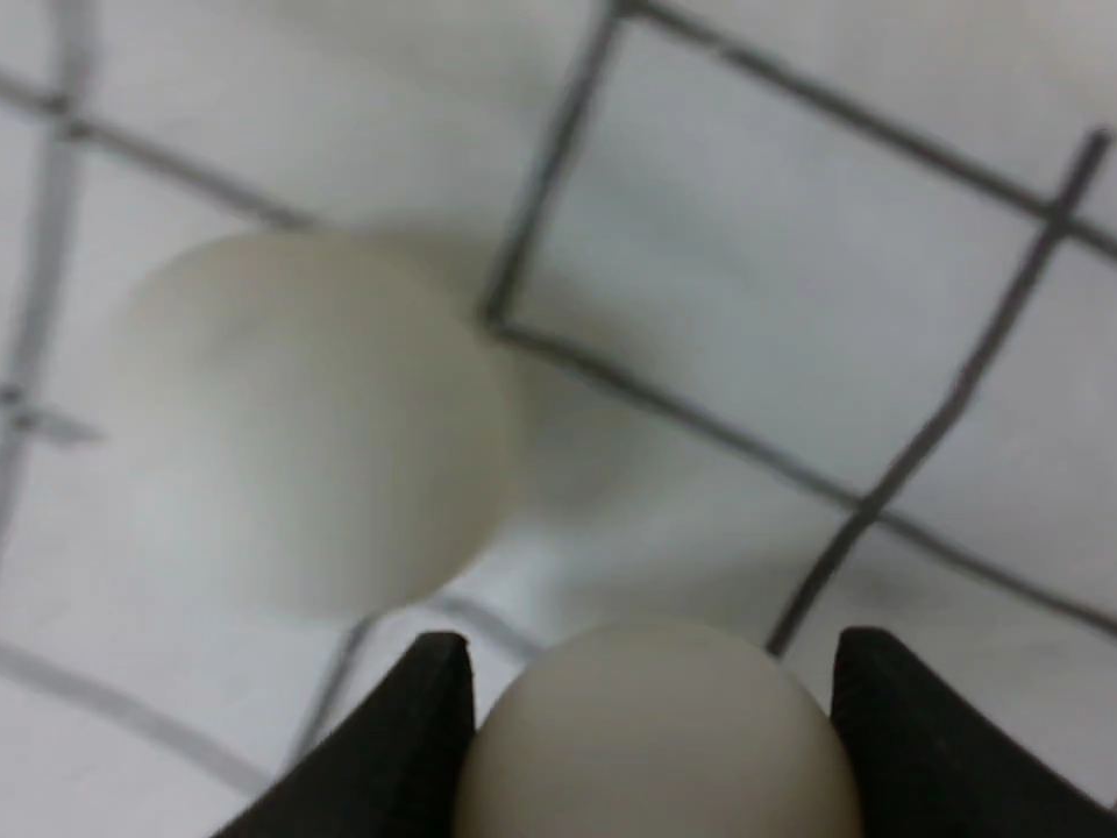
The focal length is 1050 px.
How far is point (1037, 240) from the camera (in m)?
0.11
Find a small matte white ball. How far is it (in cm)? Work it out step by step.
Location: (341, 446)
Edges: (106, 424), (516, 424)
Size in the image = 516 − 106 = 410 px
Physical size ≈ 4.8 cm
Distance from the camera = focal length × physical size ÷ size in the image = 1050 × 4.8 ÷ 410 = 12.3 cm
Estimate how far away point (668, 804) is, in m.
0.09
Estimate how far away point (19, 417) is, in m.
0.13
